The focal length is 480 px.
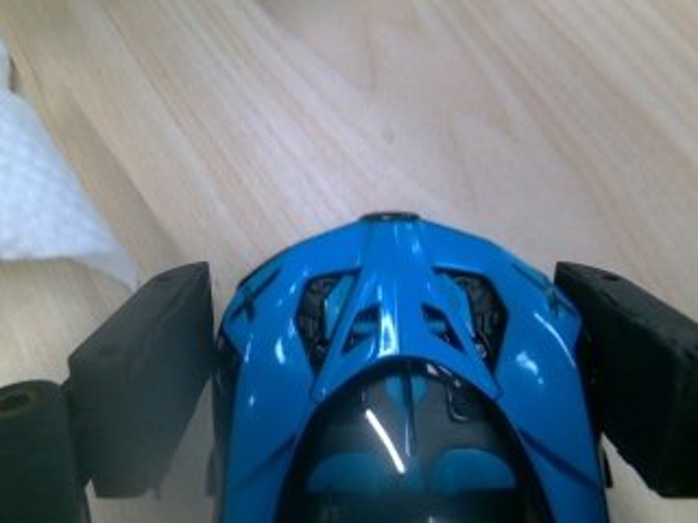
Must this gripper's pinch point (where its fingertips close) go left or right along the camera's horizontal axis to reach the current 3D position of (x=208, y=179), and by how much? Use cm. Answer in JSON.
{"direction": "left", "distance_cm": 4.2}

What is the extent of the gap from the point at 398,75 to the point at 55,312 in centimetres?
10.3

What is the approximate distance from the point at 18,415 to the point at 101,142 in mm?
84

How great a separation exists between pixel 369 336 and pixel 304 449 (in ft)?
0.061

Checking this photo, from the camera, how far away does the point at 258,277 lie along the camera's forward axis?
77mm

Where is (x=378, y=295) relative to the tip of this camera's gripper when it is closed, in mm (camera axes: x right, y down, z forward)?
(-2, -1, -38)

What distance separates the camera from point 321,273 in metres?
0.077

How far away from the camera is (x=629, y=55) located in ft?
0.420

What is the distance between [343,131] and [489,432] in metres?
0.081

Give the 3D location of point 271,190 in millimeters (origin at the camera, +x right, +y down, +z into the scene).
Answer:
(-19, -17, 116)

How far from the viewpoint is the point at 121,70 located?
0.126 meters

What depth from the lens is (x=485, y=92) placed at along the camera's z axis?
0.125 m

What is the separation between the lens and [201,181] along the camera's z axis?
11.7 centimetres

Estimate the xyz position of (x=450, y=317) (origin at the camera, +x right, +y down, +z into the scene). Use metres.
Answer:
(0.016, 0.009, 0.073)

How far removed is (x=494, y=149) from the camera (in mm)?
120

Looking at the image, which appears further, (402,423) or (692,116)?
(692,116)

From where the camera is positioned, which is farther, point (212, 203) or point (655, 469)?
point (212, 203)

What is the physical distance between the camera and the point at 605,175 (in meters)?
0.118

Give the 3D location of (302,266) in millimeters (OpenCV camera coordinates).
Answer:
(-8, 1, 77)

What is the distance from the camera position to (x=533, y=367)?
0.233ft

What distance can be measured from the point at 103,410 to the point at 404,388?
1.60 inches

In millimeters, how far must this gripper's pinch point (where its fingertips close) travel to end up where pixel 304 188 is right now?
30

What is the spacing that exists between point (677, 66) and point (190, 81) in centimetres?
13.0

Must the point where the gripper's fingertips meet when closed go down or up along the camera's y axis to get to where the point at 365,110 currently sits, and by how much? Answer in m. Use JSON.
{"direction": "up", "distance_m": 0.046}
